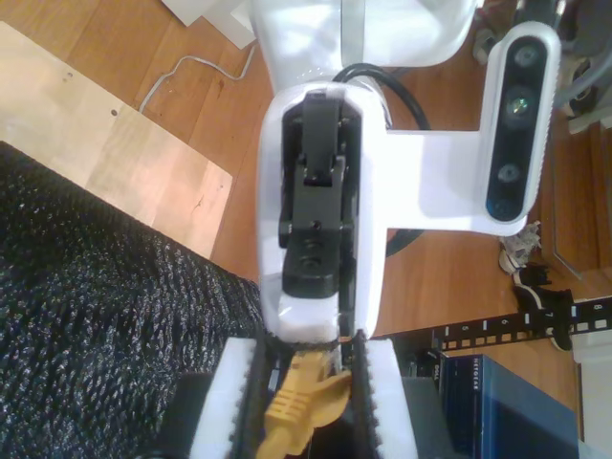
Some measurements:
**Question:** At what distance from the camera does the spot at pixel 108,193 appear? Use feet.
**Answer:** around 2.2 ft

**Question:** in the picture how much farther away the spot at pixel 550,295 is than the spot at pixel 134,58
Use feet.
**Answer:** around 4.3 ft

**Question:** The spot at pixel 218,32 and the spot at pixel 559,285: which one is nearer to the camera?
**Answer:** the spot at pixel 218,32

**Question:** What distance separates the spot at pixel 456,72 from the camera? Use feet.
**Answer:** around 9.6 ft

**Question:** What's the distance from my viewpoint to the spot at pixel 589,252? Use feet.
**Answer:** around 10.6 ft

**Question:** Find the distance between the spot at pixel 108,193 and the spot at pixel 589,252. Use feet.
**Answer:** around 10.2 ft

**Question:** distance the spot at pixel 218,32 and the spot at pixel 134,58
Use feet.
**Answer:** around 1.2 ft

